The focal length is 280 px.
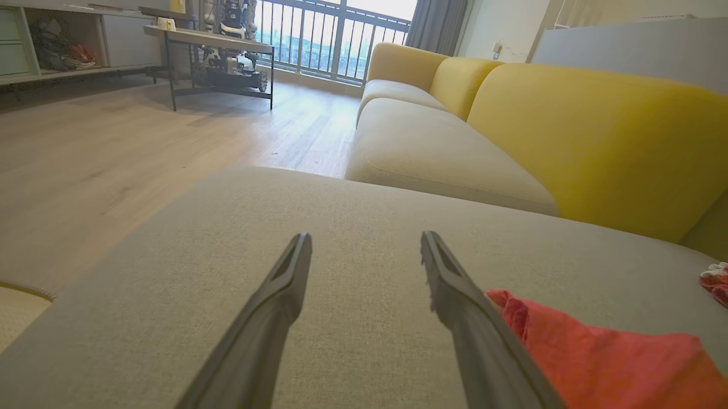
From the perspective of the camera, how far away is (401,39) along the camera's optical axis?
3425mm

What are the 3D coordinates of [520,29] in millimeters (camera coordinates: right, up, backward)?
(1036, 1248, -1795)

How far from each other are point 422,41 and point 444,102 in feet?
5.55

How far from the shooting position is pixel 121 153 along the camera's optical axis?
3.855 ft

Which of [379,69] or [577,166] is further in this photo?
[379,69]

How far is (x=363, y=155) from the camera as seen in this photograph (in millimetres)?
742

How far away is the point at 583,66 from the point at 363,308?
1581 mm

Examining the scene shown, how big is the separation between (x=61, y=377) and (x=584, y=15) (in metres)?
2.31

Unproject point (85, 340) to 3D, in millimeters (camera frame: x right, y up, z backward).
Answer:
(-201, -89, -189)

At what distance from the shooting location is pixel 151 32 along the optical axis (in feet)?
5.19

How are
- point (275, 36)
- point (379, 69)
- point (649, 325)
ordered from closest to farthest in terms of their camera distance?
1. point (649, 325)
2. point (379, 69)
3. point (275, 36)

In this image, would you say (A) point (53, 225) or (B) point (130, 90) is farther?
(B) point (130, 90)

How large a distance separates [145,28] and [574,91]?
2.25m

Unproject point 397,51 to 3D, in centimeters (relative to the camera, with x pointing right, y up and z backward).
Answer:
(31.2, 155.6, -258.5)

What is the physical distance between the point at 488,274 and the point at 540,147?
0.79 metres

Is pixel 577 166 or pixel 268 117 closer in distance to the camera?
pixel 577 166

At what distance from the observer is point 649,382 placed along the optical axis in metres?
0.19

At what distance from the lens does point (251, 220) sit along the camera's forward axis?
1.091 ft

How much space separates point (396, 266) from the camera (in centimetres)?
30.1

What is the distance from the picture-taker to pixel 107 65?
5.789 feet

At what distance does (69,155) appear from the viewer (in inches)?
42.32

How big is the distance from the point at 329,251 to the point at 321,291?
0.187 feet

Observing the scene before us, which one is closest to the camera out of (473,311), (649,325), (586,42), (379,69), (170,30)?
(473,311)
